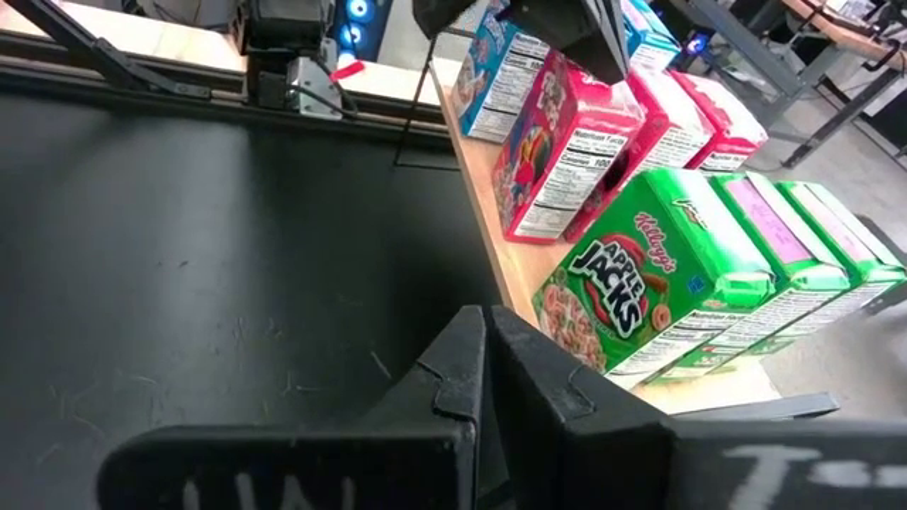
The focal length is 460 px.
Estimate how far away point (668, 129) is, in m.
0.282
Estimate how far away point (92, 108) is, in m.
0.485
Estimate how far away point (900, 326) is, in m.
2.270
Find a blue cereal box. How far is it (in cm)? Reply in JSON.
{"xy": [505, 57], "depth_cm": 34.8}
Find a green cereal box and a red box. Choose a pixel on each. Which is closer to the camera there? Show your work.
Green cereal box: pixel (662, 276), depth ~ 21.2 cm
Red box: pixel (577, 122), depth ~ 27.0 cm
Depths: 21.2 < 27.0
Closer to the camera: green cereal box
